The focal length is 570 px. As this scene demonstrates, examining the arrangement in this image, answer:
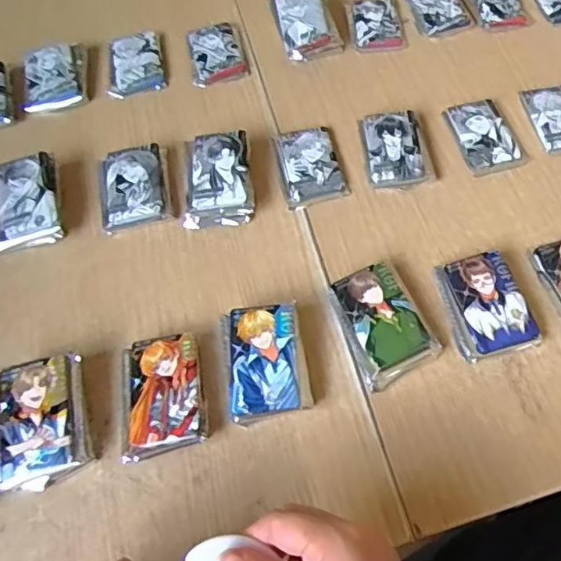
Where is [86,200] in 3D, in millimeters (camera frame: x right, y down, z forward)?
(-182, -77, 558)

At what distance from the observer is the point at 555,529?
22.89 inches

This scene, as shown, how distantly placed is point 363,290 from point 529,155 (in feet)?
0.780

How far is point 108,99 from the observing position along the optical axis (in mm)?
624

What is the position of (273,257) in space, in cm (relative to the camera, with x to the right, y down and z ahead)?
(-0.6, -2.2, 53.4)

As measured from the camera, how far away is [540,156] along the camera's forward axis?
0.554 m

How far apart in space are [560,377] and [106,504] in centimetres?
36.5

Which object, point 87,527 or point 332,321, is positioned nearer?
point 87,527

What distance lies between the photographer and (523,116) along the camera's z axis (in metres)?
0.577

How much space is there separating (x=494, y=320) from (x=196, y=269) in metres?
0.267

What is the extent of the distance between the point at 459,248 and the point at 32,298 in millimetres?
381

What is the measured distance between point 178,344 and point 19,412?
12.1cm

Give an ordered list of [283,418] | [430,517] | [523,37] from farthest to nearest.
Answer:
1. [523,37]
2. [283,418]
3. [430,517]

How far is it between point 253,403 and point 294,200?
0.673ft

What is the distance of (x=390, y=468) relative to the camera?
0.436m

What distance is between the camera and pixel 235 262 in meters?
0.534

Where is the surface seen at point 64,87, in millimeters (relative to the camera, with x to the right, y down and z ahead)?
(-225, -203, 612)

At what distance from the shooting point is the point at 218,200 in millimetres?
538

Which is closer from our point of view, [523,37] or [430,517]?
[430,517]

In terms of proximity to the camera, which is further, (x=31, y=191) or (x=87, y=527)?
(x=31, y=191)

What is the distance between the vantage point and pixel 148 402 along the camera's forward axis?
0.455 m

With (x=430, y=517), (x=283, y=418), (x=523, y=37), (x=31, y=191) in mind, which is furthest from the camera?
(x=523, y=37)

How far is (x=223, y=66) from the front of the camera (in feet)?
2.105
